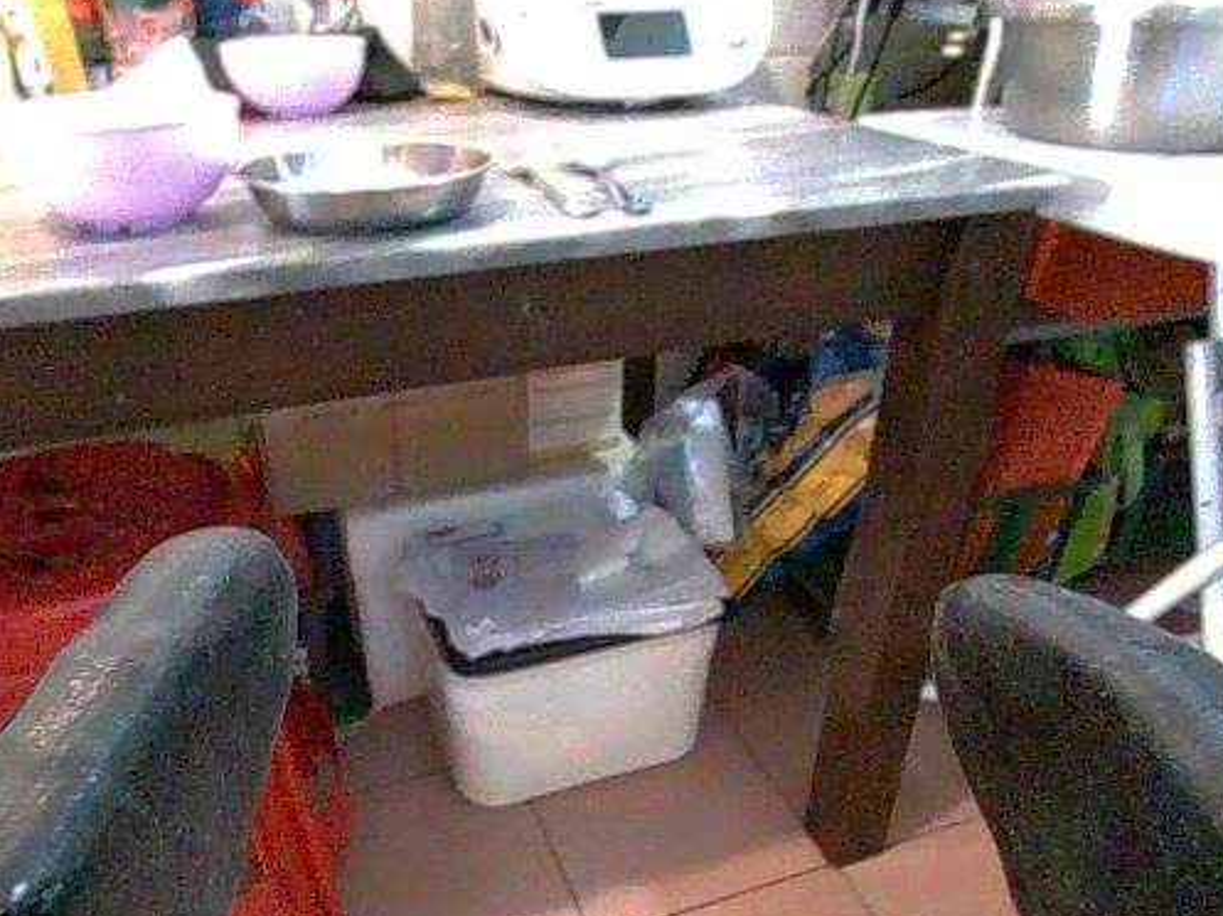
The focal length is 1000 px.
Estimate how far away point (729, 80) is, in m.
0.96
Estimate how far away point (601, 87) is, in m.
0.93
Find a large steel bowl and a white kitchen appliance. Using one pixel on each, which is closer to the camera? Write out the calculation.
Large steel bowl: pixel (1128, 70), depth ≈ 76.3 cm
White kitchen appliance: pixel (581, 20), depth ≈ 94.3 cm
Compare the depths: 76.3 < 94.3
Answer: large steel bowl
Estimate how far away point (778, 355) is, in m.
1.19
